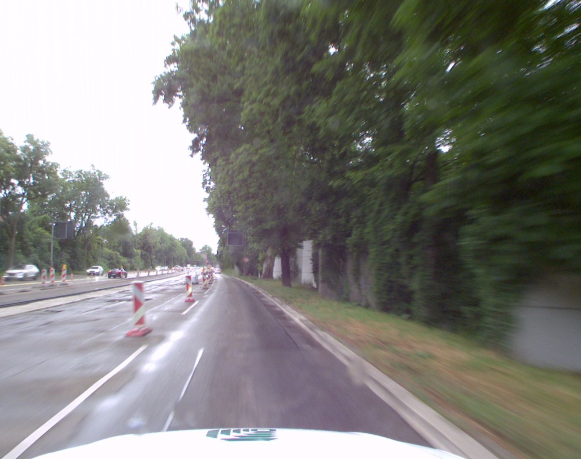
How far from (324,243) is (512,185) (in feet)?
53.8

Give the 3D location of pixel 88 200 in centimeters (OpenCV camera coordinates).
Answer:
(-3242, -447, 6525)

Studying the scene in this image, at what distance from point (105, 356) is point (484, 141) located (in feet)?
21.4

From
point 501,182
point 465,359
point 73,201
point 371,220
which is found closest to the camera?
point 465,359

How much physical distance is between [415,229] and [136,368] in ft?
40.2

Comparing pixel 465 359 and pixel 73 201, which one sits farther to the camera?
pixel 73 201

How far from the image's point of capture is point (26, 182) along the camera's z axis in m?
47.1

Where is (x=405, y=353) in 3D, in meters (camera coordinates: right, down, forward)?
(1.74, 1.94, 6.87)

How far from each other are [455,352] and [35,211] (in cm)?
6618

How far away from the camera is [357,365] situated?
20.4 feet

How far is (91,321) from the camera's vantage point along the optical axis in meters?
11.7

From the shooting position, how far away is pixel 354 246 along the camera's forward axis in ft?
57.5

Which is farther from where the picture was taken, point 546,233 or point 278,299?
point 278,299

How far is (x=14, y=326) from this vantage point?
1072 centimetres

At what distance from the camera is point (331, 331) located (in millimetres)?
9238

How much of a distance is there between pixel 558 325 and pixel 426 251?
264 inches

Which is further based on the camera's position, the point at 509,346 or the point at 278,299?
the point at 278,299

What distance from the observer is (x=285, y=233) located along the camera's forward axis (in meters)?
32.3

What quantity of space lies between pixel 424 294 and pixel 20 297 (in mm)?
17609

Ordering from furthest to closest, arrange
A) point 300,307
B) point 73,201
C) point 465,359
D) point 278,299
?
point 73,201 > point 278,299 > point 300,307 > point 465,359

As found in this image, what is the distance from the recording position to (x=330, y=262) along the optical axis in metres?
25.5

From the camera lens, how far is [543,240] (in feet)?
23.6

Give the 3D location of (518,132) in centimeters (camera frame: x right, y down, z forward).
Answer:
(272, -113, 576)
